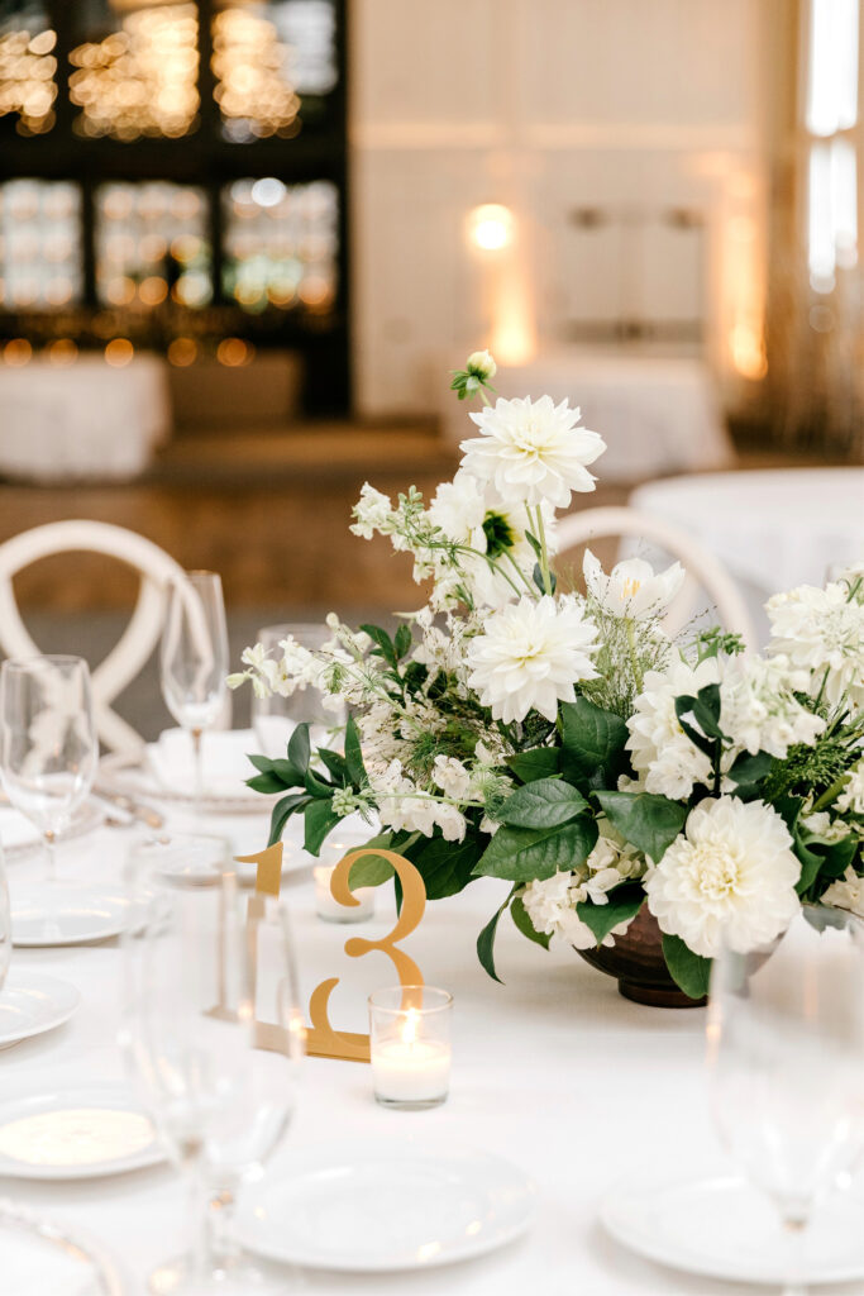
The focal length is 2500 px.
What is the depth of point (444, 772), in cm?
154.3
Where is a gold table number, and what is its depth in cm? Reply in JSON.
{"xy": [354, 948], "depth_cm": 159.3}
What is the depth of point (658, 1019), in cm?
159.9
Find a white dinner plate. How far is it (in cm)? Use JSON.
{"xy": [385, 1206], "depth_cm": 135.6}
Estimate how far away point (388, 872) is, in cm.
157.9
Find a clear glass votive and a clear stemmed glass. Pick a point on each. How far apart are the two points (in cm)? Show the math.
Clear glass votive: pixel (411, 1046), depth ≈ 148.3 cm
Clear stemmed glass: pixel (196, 657), depth ≈ 206.8 cm
Difference in the image plane ≈ 29.2 cm
Depth difference = 206.8 - 148.3 = 58.5 cm
Distance = √(difference in the image plane² + depth difference²) = √(29.2² + 58.5²) = 65.4 cm
